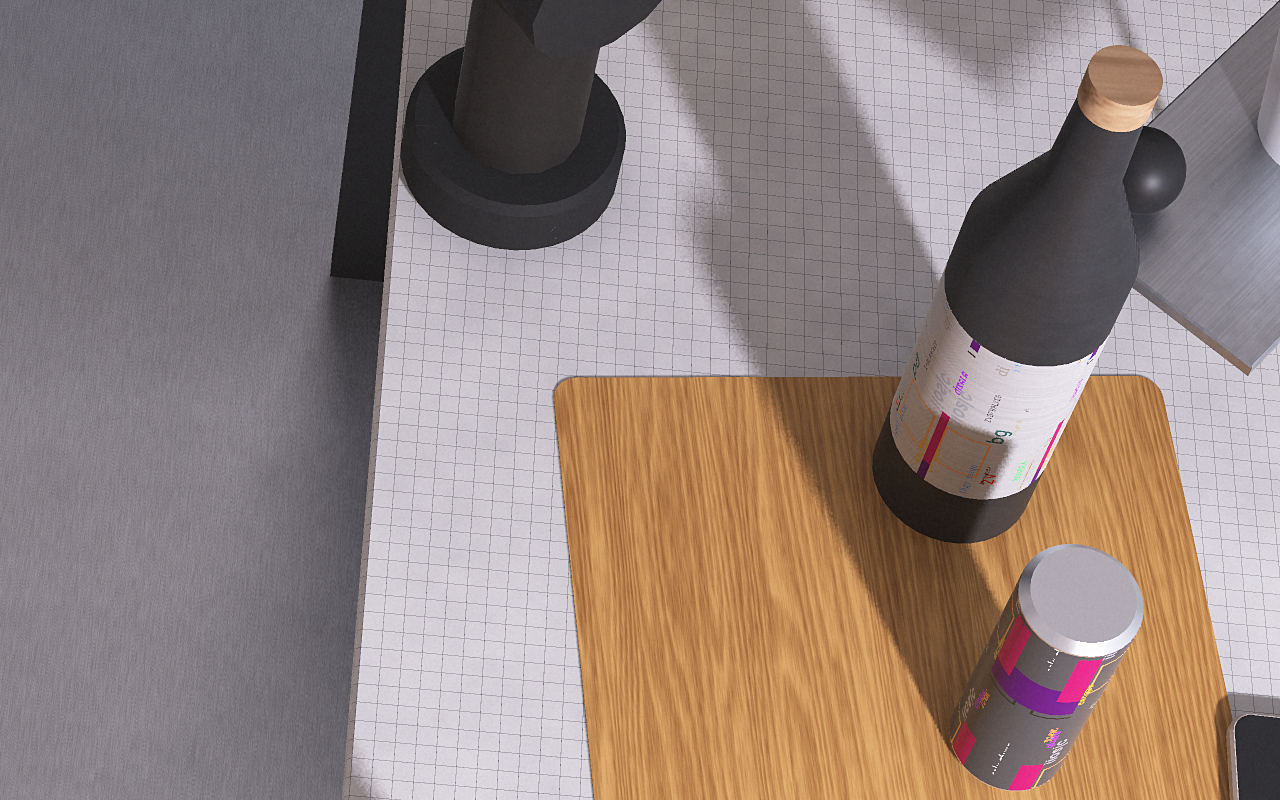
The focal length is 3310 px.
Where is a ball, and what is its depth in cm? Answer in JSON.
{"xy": [1154, 172], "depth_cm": 146.6}
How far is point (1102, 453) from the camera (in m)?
1.566
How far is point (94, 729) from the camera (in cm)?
243.4
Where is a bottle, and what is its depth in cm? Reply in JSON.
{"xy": [1019, 318], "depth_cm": 137.7}
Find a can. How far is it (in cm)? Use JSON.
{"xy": [1045, 666], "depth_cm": 136.6}
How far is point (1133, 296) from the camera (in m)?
1.620
